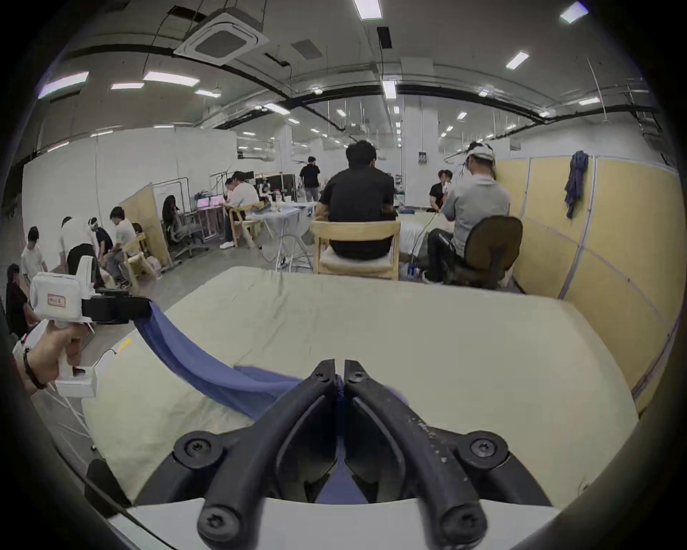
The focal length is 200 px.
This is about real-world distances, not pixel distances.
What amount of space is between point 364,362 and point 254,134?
8.479 m

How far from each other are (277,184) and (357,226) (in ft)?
19.610

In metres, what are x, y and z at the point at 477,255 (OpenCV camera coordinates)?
(0.806, -0.125, 1.049)

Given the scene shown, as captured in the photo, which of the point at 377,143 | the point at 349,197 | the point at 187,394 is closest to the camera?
the point at 187,394

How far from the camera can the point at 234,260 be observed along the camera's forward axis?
2.579m

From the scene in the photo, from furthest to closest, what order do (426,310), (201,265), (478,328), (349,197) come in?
(201,265) > (349,197) > (426,310) > (478,328)

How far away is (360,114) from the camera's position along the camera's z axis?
5.788 meters

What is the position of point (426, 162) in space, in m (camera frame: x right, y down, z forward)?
(2.440, -3.342, 5.074)

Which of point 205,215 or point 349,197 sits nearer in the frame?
point 349,197

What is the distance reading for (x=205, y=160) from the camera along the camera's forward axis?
4.061 meters

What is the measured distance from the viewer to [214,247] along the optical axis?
10.578ft

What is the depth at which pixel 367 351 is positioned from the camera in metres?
0.547

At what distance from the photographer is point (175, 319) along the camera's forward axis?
2.166ft

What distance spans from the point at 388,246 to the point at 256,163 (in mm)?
7024

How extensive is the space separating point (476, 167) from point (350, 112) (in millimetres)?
7114

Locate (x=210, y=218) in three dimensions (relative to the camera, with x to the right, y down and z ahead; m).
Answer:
(-2.974, -1.272, 3.776)

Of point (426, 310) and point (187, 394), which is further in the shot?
point (426, 310)

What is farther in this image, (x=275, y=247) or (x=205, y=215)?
(x=205, y=215)

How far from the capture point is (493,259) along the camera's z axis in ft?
3.356

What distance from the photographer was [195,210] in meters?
3.164

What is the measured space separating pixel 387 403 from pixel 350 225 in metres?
0.976

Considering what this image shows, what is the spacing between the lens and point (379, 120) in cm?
574.4

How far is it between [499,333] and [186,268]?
135.44 inches
